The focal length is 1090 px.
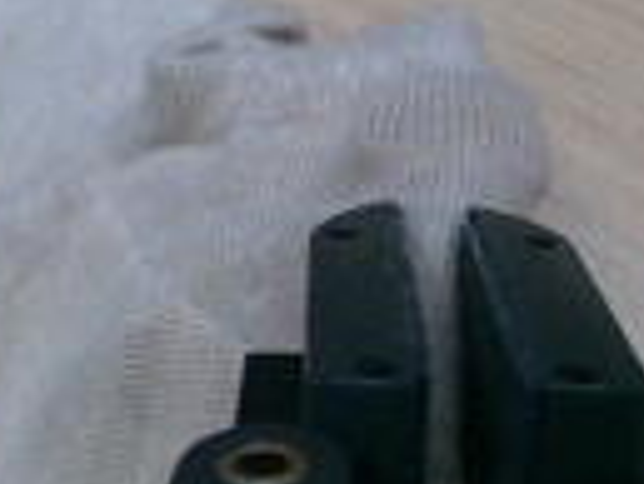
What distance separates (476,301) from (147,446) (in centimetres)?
3.5

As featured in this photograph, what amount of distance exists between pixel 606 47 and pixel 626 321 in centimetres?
4.7

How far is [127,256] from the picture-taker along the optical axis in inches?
4.74

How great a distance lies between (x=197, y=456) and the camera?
7.1cm

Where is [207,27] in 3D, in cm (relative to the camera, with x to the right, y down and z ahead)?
(-1.7, -3.1, 15.9)

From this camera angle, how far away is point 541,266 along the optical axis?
0.305ft

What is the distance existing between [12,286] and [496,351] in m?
0.062

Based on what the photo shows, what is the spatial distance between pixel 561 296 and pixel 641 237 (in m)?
0.059

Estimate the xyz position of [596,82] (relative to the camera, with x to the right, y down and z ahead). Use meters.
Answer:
(0.040, -0.023, 0.157)

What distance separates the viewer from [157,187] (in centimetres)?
12.8

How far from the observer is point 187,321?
11.1cm

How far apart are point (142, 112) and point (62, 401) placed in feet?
0.160

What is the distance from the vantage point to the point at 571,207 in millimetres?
145

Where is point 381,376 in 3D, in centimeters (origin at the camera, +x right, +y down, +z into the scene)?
(0.4, 1.0, 7.8)

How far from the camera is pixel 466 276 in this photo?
0.098 metres

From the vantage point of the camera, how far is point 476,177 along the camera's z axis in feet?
0.382

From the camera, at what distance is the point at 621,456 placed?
0.075 m
